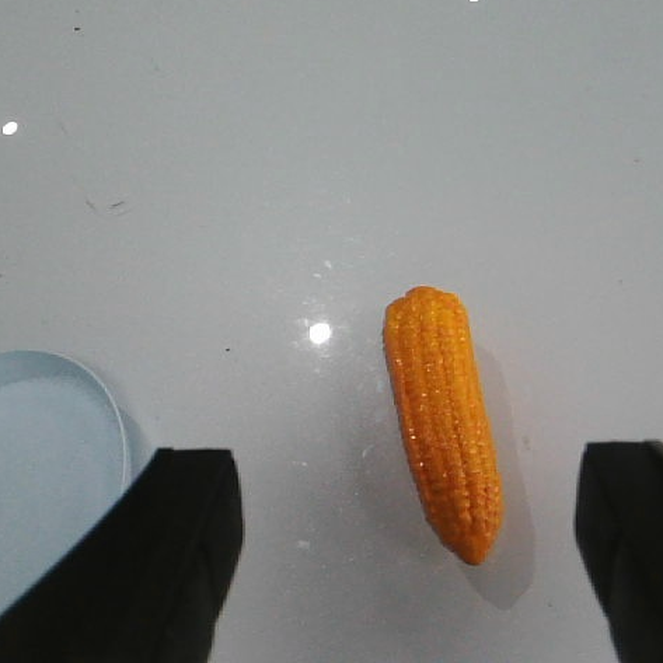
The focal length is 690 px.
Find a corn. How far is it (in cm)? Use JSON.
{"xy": [446, 432], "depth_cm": 31.6}
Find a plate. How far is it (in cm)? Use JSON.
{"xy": [38, 438], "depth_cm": 40.9}
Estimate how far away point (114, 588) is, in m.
0.079
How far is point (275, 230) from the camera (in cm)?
45.0
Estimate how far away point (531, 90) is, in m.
0.463
